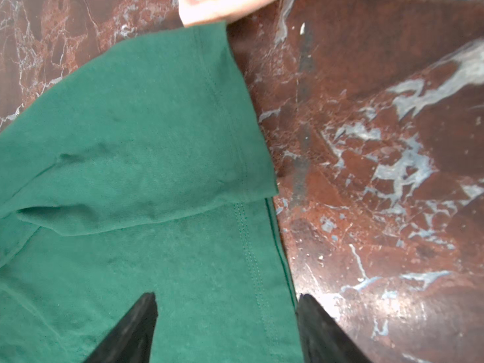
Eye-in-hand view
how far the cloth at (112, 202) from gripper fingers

about 141 mm

